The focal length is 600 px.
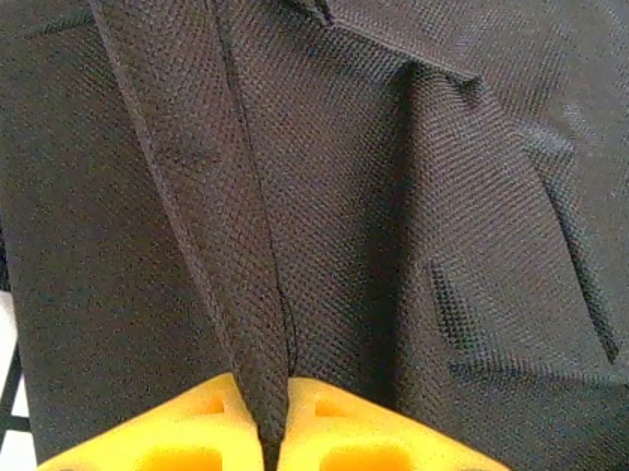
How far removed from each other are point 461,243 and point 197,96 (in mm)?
99

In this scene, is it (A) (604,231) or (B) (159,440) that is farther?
(A) (604,231)

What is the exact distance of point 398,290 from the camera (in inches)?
6.08

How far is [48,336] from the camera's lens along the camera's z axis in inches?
5.46

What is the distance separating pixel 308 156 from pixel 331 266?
0.093 ft

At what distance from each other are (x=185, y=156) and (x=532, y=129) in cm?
14.9

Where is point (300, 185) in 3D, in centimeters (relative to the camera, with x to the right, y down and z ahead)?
(-0.4, -1.3, 14.8)

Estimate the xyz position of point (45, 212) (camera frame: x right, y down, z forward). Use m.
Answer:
(-0.065, -0.005, 0.137)

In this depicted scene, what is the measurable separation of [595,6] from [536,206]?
97 millimetres

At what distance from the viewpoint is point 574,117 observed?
0.709 ft

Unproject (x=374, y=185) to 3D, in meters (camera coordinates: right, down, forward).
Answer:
(0.016, -0.014, 0.161)

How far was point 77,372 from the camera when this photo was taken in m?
0.137

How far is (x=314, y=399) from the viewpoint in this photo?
0.084 m

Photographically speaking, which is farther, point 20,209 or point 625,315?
point 625,315

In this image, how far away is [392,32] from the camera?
170mm

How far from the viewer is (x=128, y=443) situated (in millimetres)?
71

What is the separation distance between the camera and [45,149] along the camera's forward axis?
5.36 inches

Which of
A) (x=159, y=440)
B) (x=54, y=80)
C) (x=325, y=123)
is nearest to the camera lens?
(x=159, y=440)

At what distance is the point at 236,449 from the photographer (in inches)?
2.78

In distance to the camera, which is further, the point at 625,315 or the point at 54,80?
the point at 625,315

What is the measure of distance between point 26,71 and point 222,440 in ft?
0.356

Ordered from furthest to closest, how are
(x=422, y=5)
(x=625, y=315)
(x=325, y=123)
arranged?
(x=625, y=315)
(x=422, y=5)
(x=325, y=123)

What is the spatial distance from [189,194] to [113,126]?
2.37 inches
